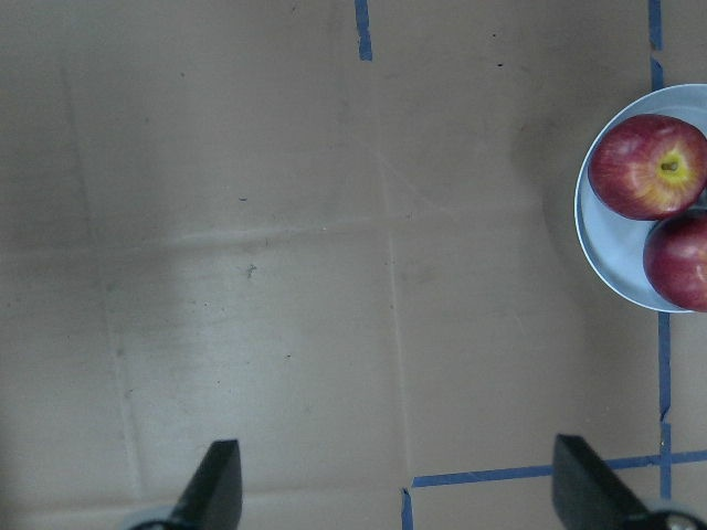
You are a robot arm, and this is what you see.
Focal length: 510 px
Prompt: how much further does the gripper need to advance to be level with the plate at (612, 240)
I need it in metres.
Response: Approximately 0.278 m

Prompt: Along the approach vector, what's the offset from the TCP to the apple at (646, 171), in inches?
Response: Approximately 8.3 in

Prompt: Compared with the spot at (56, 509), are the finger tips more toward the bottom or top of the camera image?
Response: Top

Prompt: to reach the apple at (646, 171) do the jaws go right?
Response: Yep

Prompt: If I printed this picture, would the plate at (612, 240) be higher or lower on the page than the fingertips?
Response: Higher

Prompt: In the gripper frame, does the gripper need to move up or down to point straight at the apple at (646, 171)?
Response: Up

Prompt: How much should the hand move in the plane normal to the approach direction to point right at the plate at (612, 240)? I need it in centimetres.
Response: 20.1 cm to the right, then 5.2 cm up

